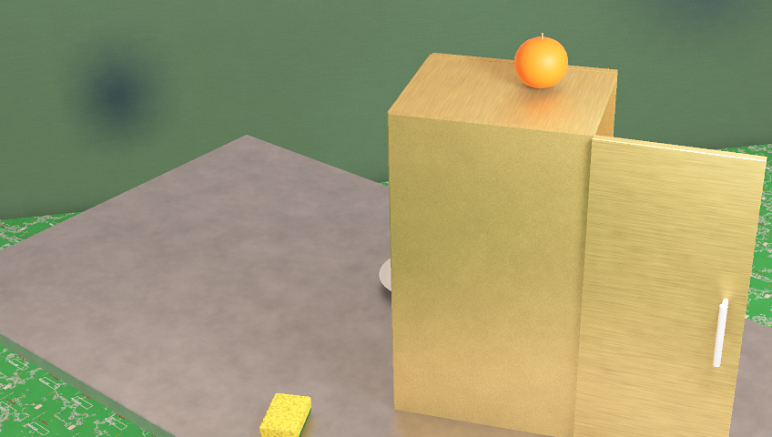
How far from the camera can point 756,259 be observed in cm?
424.1

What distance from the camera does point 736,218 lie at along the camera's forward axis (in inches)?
69.13

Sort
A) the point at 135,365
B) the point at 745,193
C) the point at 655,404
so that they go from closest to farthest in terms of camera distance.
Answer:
the point at 745,193
the point at 655,404
the point at 135,365

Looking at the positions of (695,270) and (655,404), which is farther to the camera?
(655,404)

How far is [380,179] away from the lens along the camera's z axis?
4781 mm

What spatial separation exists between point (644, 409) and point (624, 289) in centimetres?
21.2

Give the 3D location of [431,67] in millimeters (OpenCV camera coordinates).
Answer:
(73, -238, 2014)

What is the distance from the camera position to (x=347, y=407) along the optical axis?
212.8cm

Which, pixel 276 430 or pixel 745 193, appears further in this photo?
pixel 276 430

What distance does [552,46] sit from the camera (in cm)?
189.4

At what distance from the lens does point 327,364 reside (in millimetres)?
2236

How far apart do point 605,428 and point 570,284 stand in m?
0.258

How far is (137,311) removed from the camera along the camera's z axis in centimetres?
239.9

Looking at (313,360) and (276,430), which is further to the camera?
(313,360)

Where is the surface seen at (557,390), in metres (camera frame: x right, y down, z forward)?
(0.270, 0.270, 2.004)

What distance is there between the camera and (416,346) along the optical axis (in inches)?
80.53

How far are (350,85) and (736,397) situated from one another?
266.6 centimetres

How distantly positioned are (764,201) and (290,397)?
9.617 ft

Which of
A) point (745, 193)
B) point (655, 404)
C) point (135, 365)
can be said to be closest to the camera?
point (745, 193)

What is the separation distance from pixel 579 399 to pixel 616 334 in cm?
14.1

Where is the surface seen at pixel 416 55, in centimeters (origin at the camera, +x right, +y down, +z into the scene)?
(10.9, -58.5, 456.6)

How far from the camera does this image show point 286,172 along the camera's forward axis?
2.896m

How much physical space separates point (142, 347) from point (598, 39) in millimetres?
2804
